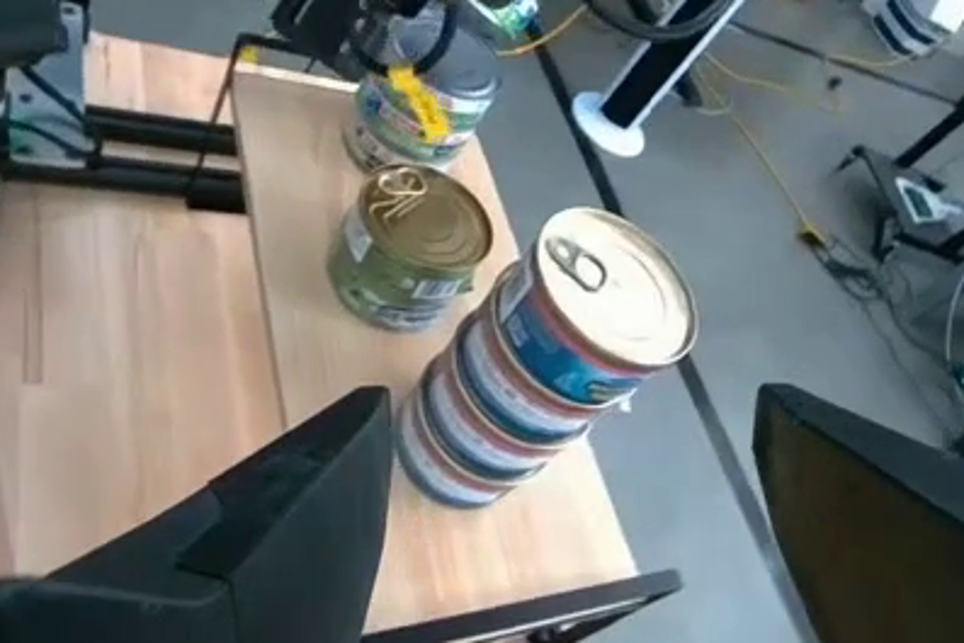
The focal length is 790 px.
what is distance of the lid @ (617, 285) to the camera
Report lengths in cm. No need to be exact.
36cm
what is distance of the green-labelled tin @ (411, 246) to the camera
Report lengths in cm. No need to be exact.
45cm
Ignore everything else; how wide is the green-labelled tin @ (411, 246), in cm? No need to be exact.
8cm
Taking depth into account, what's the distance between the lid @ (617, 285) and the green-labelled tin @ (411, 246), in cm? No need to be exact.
14cm
